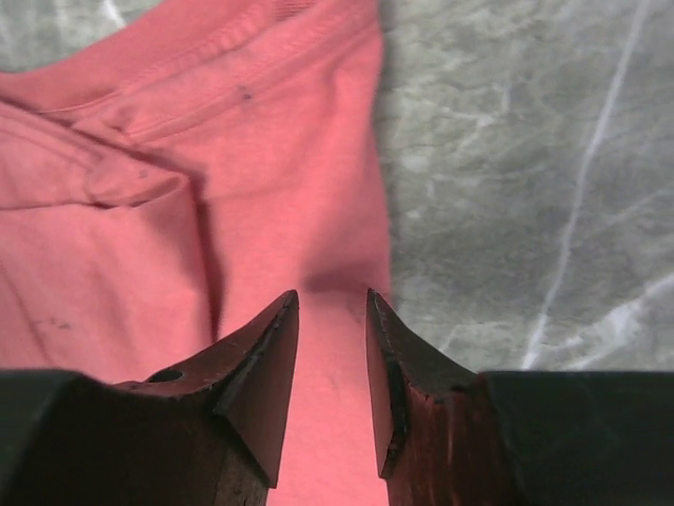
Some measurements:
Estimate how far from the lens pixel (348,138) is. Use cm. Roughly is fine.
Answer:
14 centimetres
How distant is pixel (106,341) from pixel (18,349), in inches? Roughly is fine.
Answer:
2 inches
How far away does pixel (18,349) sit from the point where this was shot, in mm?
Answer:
201 millimetres
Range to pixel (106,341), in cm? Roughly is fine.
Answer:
18 centimetres
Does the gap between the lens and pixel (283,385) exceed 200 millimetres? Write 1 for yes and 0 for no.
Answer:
0
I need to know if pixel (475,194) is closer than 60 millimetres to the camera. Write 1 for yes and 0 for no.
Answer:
0
